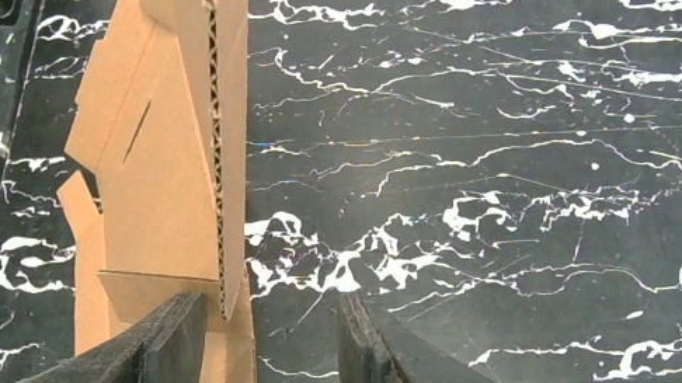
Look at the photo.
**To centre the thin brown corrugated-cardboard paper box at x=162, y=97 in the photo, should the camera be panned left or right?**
left

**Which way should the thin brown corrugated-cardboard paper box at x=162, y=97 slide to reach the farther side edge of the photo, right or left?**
right

